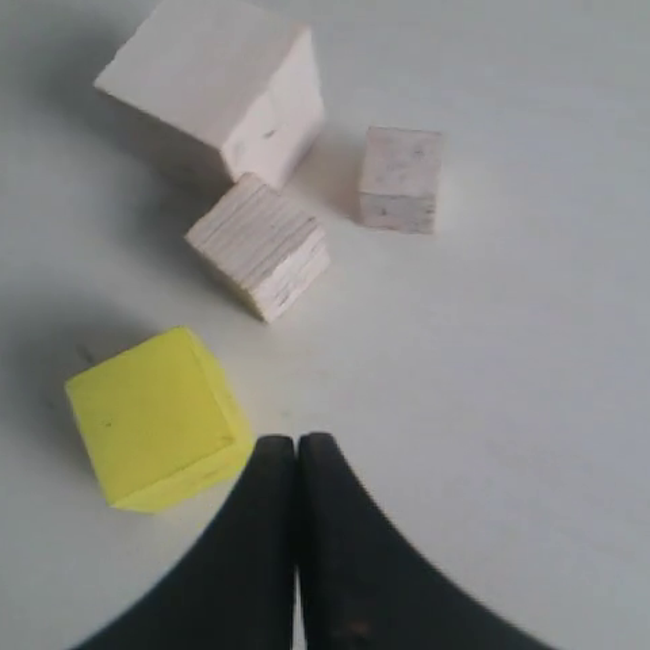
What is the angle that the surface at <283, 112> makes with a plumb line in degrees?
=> 1
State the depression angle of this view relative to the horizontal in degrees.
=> 71
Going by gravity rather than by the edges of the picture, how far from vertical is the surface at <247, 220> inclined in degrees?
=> 88
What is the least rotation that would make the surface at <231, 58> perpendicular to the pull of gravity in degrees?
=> 1
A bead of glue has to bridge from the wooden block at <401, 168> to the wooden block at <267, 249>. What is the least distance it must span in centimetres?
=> 2.7
